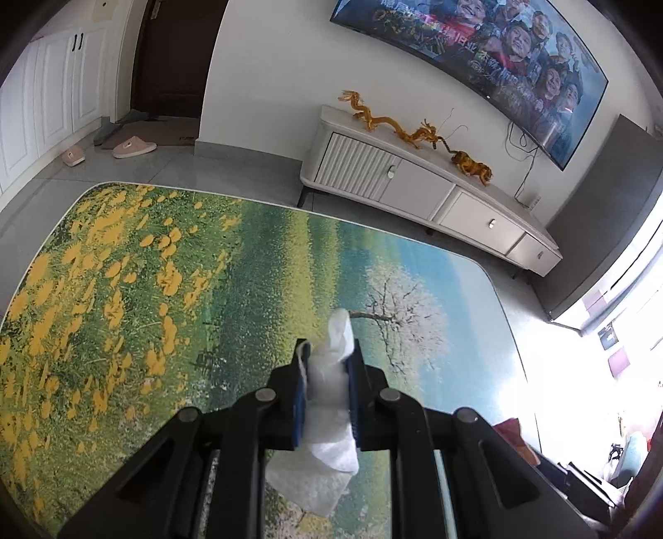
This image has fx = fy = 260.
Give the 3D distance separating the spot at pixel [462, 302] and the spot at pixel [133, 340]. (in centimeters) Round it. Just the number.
33
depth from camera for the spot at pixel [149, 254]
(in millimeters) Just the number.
182
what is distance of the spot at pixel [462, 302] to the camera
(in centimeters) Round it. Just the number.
28
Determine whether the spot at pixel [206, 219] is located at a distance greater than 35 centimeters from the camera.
No.
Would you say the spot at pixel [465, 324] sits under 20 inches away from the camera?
Yes.
